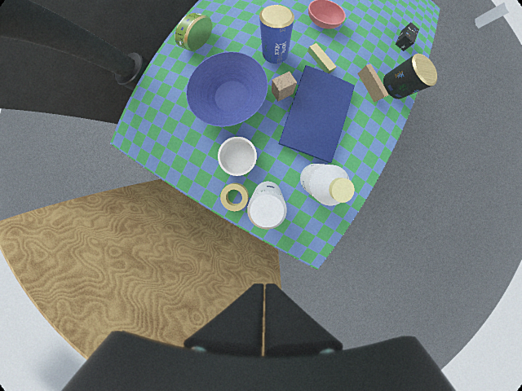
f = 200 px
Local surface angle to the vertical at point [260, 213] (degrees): 90 degrees
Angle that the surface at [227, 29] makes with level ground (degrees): 0 degrees
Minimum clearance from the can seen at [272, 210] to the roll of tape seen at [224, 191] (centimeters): 1.1 cm
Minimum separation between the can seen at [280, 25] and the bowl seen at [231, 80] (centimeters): 3.2 cm
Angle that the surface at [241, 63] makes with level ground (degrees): 55 degrees
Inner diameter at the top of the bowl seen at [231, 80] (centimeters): 14.4 cm
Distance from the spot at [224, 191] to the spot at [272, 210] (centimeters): 14.6 cm
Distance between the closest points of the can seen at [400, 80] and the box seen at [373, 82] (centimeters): 3.3 cm
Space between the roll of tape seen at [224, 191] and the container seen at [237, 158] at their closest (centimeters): 1.7 cm
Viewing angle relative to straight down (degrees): 10 degrees
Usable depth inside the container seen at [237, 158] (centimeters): 2.9 cm
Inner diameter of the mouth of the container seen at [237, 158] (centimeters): 6.4 cm
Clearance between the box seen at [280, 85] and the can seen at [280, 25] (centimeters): 5.0 cm
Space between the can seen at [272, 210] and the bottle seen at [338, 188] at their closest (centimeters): 4.2 cm
